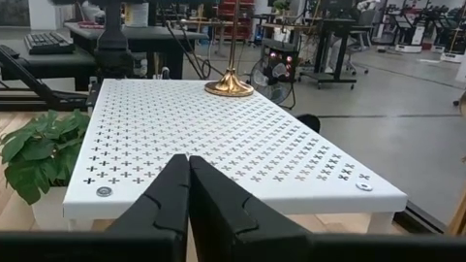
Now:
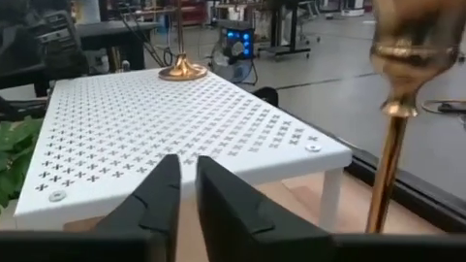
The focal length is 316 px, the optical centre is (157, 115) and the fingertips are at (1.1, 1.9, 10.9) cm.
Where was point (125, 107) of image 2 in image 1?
[170, 114]
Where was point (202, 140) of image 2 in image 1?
[247, 159]
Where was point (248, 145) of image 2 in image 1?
[294, 172]
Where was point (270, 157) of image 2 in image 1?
[318, 189]
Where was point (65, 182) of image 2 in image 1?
[111, 180]
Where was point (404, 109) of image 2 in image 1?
out of view
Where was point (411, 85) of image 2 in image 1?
out of view
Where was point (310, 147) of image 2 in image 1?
[361, 186]
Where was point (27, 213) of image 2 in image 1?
[75, 204]
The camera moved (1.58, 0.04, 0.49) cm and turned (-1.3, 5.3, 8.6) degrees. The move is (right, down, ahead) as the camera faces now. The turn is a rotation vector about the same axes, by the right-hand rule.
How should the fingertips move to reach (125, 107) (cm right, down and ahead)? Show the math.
In image 1: (170, 114)
Lens distortion: small
Without the rotation = (170, 114) rotated by (1.3, -5.3, -8.6) degrees = (140, 107)
Shift in x = 140 − 125 = 15 px
Pixels from centre = 140 − 157 = -17 px
Depth = (focal length × move right − pixels from centre × move ahead) / shift = (316 × 1.58 − (-17) × 0.49) / 15 = (499.28 − (-8.33)) / 15 = 507.61 / 15 = 33.8 cm
Right of the camera = (x − centre x) × depth / focal length = (125 − 157) × 33.8 / 316 = -3.4 cm
Down from the camera = (y − centre y) × depth / focal length = (107 − 115) × 33.8 / 316 = -0.9 cm
From the fingertips = (right, down, depth) − fingertips = (-3.4, -0.9, 33.8) − (1.1, 1.9, 10.9) = (-4.5, -2.8, 22.9) cm
Between the fingers? no
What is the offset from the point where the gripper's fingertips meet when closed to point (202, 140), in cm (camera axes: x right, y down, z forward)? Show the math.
In image 1: (247, 159)
Lens distortion: small
Without the rotation = (247, 159) rotated by (1.3, -5.3, -8.6) degrees = (221, 139)
Shift in x = 221 − 202 = 19 px
Pixels from centre = 221 − 157 = 64 px
Depth = (focal length × move right − pixels from centre × move ahead) / shift = (316 × 1.58 − 64 × 0.49) / 19 = (499.28 − 31.36) / 19 = 467.92 / 19 = 24.6 cm
Right of the camera = (x − centre x) × depth / focal length = (202 − 157) × 24.6 / 316 = 3.5 cm
Down from the camera = (y − centre y) × depth / focal length = (140 − 115) × 24.6 / 316 = 1.9 cm
From the fingertips = (right, down, depth) − fingertips = (3.5, 1.9, 24.6) − (1.1, 1.9, 10.9) = (2.4, 0.0, 13.7) cm
Between the fingers? no
